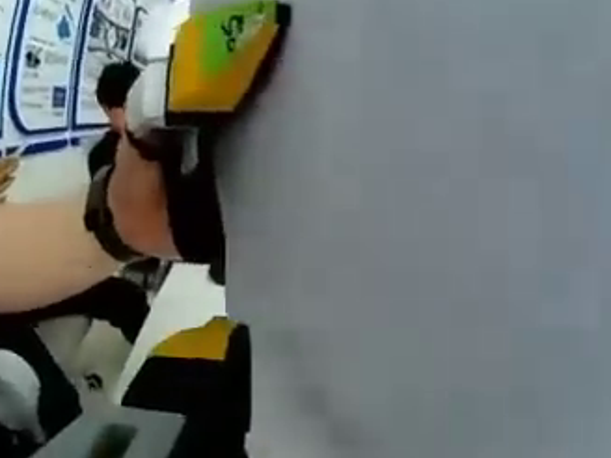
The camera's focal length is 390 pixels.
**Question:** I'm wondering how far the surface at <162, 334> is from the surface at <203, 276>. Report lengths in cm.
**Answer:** Approximately 15.6 cm

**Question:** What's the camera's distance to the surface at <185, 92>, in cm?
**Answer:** Approximately 10.7 cm

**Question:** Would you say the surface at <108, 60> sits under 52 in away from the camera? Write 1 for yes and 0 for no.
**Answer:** 0

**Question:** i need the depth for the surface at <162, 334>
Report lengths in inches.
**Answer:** Approximately 14.8 in

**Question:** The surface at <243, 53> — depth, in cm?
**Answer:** Approximately 9.6 cm

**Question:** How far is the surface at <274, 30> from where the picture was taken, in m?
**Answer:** Approximately 0.091 m

